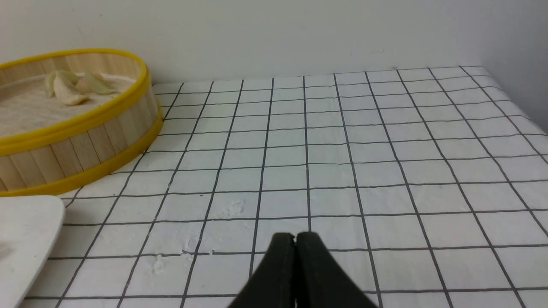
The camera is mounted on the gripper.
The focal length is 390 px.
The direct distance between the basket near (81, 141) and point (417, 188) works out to 32.9 cm.
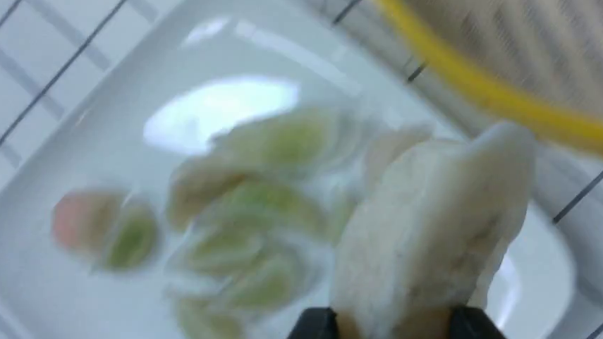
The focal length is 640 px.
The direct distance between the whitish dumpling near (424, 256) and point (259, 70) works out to 20.9 cm.
